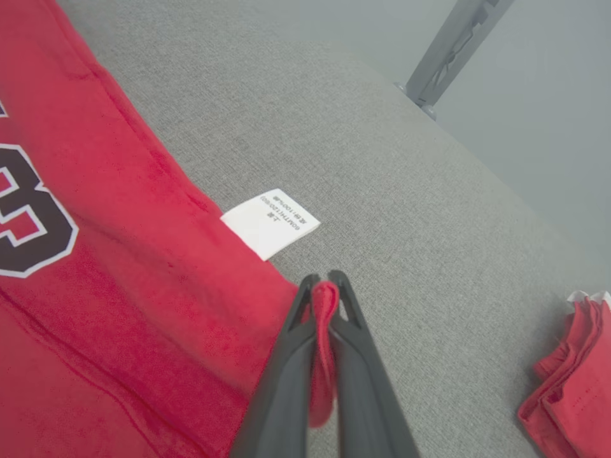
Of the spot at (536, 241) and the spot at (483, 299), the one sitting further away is the spot at (536, 241).
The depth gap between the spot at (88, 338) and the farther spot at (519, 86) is 13.4 inches.
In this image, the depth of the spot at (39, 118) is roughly 7.1 inches.
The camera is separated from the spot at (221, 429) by 5.5 inches.
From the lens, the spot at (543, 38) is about 17.0 inches away.
